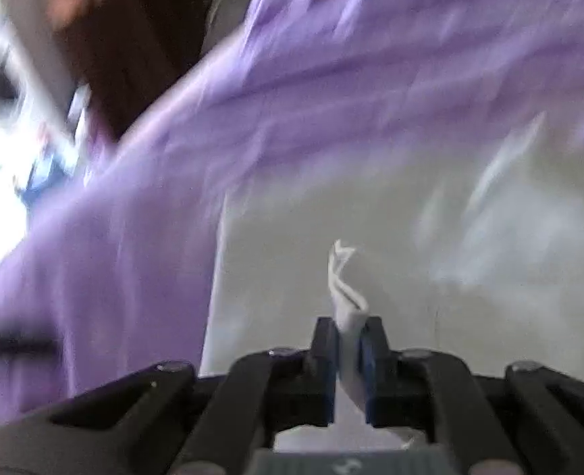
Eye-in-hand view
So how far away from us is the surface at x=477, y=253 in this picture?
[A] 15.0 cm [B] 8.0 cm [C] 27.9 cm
[C]
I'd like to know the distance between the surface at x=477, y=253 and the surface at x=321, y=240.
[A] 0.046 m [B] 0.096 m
[B]
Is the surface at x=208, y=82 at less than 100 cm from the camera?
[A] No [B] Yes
[B]
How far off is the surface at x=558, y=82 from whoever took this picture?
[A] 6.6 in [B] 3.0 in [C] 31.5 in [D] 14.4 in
[D]
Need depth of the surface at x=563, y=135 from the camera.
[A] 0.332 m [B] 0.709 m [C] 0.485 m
[A]
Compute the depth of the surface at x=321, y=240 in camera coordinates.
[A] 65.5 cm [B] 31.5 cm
[B]
